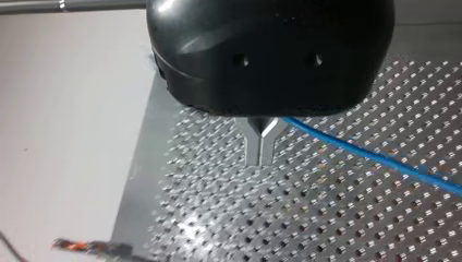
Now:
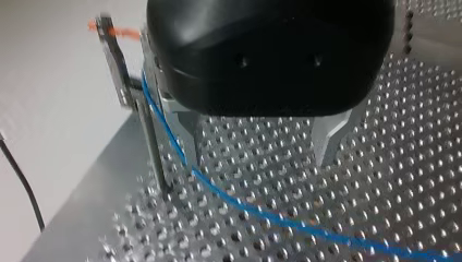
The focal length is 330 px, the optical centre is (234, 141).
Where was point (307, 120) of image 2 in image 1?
[264, 165]
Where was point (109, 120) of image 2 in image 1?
[105, 211]
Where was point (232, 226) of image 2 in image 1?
out of view
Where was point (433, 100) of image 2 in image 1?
[377, 104]
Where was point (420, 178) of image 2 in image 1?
[368, 198]
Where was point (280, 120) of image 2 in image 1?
[241, 172]
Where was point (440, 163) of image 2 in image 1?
[387, 175]
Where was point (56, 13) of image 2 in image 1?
[31, 107]
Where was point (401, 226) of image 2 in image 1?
[354, 251]
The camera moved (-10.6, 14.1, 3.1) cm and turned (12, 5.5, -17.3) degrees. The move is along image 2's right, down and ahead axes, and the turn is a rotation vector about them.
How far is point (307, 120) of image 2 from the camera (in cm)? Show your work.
Same point in image 1: (264, 165)
Lens distortion: small
Corrected for the turn = (264, 165) rotated by (-12, -5.5, 17.3) degrees = (214, 239)
Shift in y = 239 - 120 = 119 px
Pixels from centre = 239 - 141 = 98 px
Depth = (focal length × move down - pixels from centre × move ahead) / shift = (330 × 14.1 - 98 × 3.1) / 119 = (4653 - 303.8) / 119 = 4349.2 / 119 = 36.5 cm
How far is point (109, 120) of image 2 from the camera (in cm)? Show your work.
Same point in image 1: (105, 211)
Lens distortion: small
Corrected for the turn = (105, 211) rotated by (-12, -5.5, 17.3) degrees = (30, 239)
Shift in y = 239 - 120 = 119 px
Pixels from centre = 239 - 141 = 98 px
Depth = (focal length × move down - pixels from centre × move ahead) / shift = (330 × 14.1 - 98 × 3.1) / 119 = (4653 - 303.8) / 119 = 4349.2 / 119 = 36.5 cm
